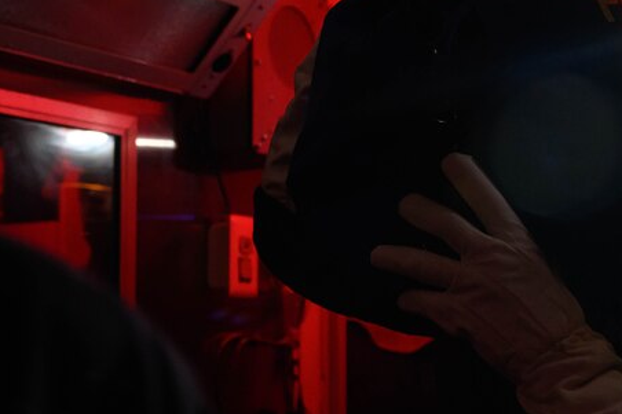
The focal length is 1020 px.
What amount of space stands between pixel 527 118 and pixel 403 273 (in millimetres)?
305

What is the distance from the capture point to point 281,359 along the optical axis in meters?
3.51

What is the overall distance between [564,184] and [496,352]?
0.93ft

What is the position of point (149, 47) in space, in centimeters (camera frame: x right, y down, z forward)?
(-44, -44, 282)

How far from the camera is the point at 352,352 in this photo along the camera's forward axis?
14.9 feet

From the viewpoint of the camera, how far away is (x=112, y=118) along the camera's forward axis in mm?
2885

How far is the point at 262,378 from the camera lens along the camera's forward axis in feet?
11.2

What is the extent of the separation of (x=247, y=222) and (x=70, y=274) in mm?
2566

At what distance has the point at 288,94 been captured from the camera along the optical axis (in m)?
3.31

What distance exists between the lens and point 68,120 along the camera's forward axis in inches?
107

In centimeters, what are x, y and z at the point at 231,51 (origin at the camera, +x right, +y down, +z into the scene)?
(-23, -46, 306)

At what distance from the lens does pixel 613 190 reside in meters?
1.60

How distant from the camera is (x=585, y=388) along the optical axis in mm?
1498

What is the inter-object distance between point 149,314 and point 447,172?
164 centimetres

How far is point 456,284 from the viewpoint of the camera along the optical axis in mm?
1558

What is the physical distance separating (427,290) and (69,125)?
57.2 inches

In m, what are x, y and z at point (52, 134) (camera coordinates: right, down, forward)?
(-0.67, -0.19, 2.71)
